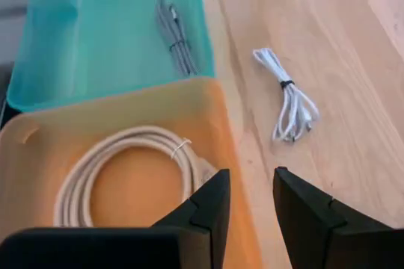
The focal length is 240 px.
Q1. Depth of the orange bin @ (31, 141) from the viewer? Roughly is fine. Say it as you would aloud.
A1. two hundred thirty-four millimetres

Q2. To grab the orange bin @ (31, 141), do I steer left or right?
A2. left

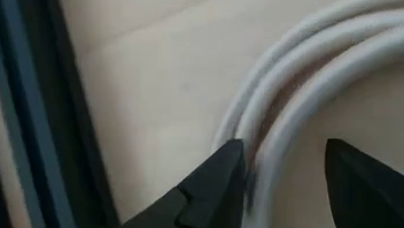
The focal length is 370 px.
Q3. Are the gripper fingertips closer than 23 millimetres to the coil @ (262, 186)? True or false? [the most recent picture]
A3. true

